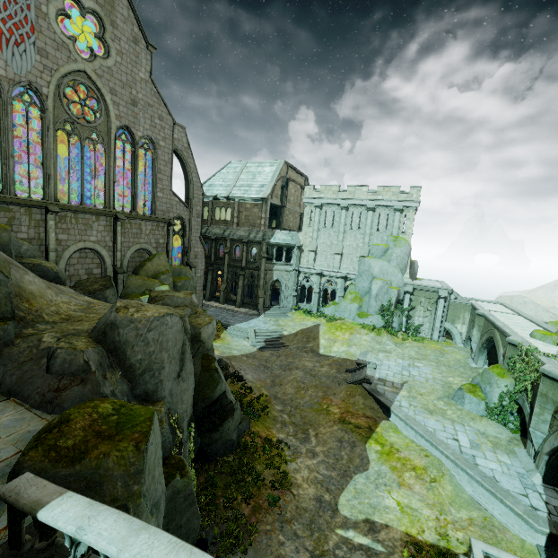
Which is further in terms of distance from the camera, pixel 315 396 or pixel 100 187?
pixel 100 187

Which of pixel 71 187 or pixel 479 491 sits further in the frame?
pixel 71 187

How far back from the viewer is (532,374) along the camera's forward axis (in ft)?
50.5

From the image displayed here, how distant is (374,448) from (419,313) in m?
21.0

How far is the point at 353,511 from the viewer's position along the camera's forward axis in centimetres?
1217

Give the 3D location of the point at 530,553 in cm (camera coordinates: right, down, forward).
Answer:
(944, 1027, 1071)

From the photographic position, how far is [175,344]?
10.4m

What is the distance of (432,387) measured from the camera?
21267 millimetres

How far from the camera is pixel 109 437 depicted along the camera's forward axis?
19.4 feet

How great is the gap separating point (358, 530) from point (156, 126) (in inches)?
1240

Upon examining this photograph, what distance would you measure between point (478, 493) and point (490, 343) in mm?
14651

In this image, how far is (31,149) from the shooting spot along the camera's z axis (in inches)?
1438

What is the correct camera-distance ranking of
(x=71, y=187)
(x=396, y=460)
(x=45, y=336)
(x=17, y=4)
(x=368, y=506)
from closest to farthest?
(x=45, y=336) < (x=368, y=506) < (x=396, y=460) < (x=17, y=4) < (x=71, y=187)

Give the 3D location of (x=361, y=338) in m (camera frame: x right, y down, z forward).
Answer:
(8.51, 6.09, 29.34)

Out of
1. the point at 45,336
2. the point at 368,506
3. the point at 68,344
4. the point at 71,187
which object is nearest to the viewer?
the point at 68,344

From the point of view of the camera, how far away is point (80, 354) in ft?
27.1

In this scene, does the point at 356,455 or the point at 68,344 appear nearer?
the point at 68,344

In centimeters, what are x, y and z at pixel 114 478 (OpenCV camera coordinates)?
(-310, 376, 542)

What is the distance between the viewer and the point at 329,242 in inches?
1459

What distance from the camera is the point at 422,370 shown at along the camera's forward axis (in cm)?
2437

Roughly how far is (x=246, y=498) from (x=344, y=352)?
17058mm

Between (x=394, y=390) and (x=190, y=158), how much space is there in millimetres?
28896

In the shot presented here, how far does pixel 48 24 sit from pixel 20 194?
1126 inches
